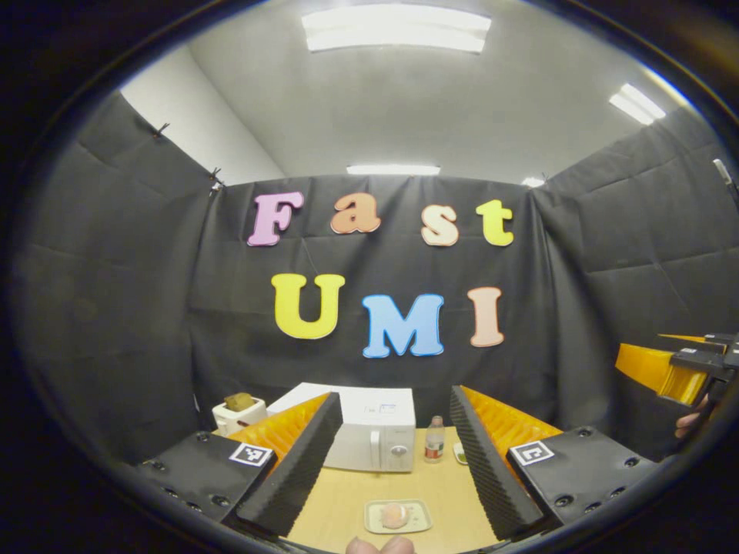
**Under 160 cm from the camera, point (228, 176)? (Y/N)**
N.

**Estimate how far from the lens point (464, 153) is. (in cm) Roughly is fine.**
I'd estimate 268 cm.

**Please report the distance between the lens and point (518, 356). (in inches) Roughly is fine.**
That's 39 in.

